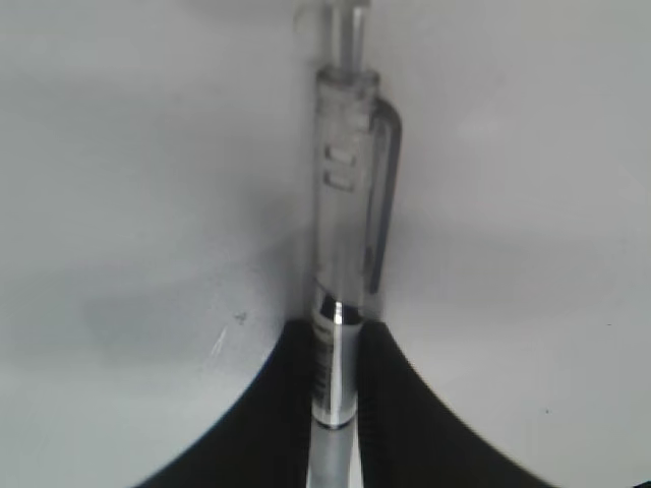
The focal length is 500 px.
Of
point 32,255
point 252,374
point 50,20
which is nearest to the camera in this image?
point 50,20

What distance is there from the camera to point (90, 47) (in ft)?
0.254

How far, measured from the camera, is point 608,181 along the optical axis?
0.332ft

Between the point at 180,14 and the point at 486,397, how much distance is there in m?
0.117

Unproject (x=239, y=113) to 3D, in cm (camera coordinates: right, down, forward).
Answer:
(-1.5, -2.0, 8.5)

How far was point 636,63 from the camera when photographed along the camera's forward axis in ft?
0.290

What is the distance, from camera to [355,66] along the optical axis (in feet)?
0.272

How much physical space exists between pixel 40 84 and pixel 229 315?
5.6 cm

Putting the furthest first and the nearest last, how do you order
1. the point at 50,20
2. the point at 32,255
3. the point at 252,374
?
the point at 252,374, the point at 32,255, the point at 50,20

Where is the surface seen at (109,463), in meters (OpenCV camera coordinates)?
(-0.057, 0.061, 0.132)

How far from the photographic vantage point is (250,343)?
114 mm

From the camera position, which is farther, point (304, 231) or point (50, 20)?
point (304, 231)

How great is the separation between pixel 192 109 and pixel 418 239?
0.051 m

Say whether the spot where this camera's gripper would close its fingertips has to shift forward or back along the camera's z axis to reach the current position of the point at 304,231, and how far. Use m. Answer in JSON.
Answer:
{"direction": "back", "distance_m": 0.022}

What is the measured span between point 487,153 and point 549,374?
0.232 ft

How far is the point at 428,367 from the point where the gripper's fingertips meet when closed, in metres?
0.024

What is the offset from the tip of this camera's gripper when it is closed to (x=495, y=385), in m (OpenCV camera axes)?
(0.043, 0.010, 0.012)

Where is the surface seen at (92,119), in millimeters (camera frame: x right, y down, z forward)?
(-39, -18, 83)

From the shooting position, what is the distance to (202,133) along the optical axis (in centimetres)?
8.7

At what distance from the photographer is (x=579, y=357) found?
0.130 meters

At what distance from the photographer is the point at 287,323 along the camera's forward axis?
0.111 m

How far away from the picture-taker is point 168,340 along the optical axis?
11.0 cm

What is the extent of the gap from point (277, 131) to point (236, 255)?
2.8 cm

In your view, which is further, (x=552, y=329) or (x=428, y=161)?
(x=552, y=329)

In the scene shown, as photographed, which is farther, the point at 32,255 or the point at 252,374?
the point at 252,374

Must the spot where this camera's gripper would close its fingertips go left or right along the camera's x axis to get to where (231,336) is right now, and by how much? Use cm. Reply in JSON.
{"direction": "left", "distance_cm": 2.3}

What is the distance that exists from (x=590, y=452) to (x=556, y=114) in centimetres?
11.7
